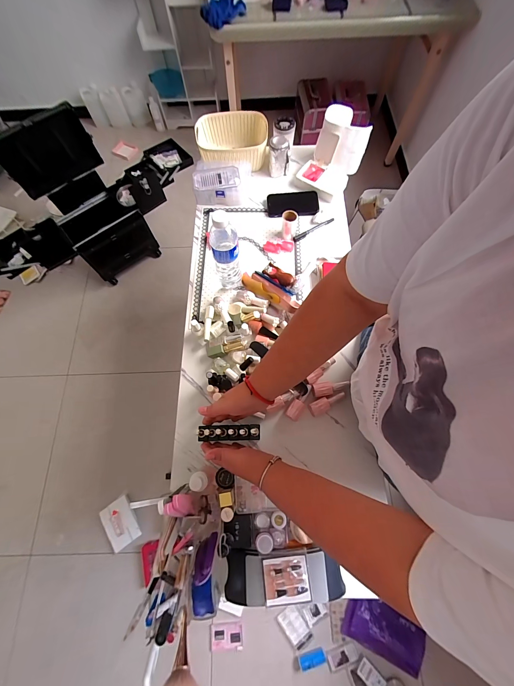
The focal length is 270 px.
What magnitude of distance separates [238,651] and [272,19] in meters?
2.539

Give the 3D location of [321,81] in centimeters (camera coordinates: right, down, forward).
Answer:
(41.6, -168.8, 174.9)

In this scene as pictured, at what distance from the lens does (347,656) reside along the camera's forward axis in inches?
40.09

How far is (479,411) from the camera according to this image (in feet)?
0.654

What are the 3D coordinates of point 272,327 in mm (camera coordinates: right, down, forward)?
(38, -38, 654)

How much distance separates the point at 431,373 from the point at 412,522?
0.710ft

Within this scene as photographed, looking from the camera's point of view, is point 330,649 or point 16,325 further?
point 16,325

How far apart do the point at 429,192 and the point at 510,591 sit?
1.048 ft

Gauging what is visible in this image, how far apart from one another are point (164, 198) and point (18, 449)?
1389mm

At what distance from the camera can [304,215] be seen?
80.6cm

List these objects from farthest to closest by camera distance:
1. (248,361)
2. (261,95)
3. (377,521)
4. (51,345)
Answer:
(261,95) → (51,345) → (248,361) → (377,521)

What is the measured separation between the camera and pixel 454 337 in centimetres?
21.1

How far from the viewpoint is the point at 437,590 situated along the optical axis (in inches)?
9.58

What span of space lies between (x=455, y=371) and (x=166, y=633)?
1.665 feet

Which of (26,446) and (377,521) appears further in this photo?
(26,446)

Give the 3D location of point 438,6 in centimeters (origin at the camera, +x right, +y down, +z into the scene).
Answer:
(78.9, -146.4, 117.9)

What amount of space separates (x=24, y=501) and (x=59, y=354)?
0.680 m

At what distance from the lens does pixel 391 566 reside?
0.964ft

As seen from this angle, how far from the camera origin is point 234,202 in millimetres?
804

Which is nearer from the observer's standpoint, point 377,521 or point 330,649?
point 377,521

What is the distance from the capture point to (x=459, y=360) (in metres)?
0.210

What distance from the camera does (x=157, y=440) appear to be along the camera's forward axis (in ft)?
4.198

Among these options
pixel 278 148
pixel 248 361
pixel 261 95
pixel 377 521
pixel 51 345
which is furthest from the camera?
pixel 261 95
